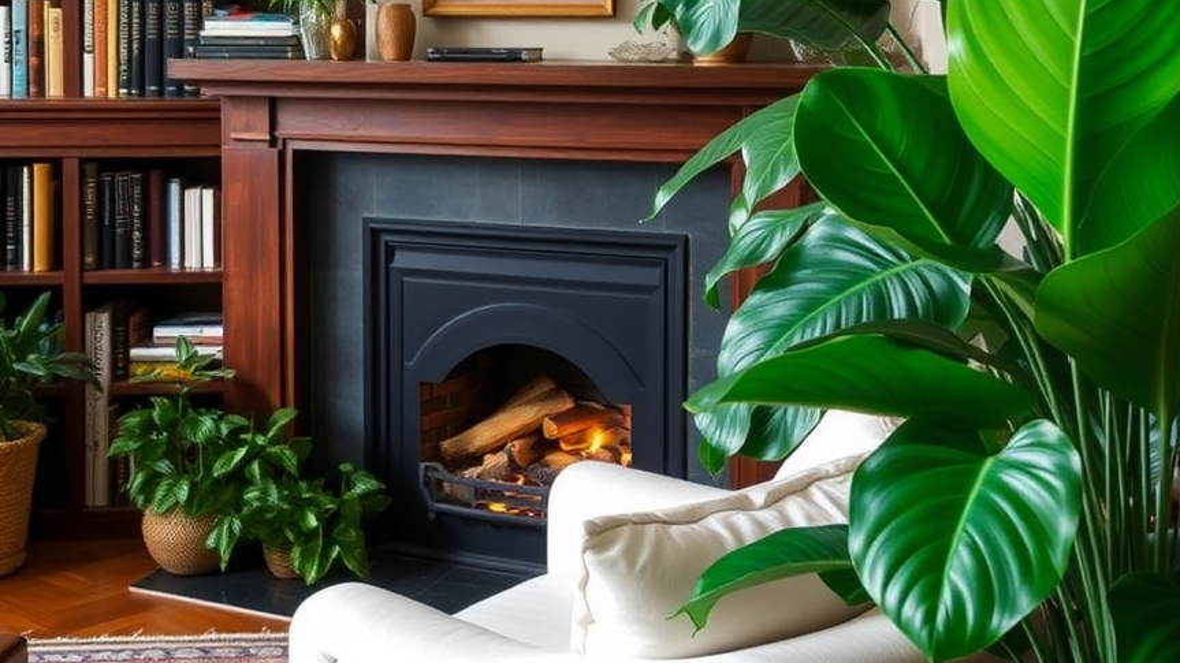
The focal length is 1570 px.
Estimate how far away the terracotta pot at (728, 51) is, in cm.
349.8
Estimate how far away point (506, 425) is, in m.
3.88
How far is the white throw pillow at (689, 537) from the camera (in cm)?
176.7
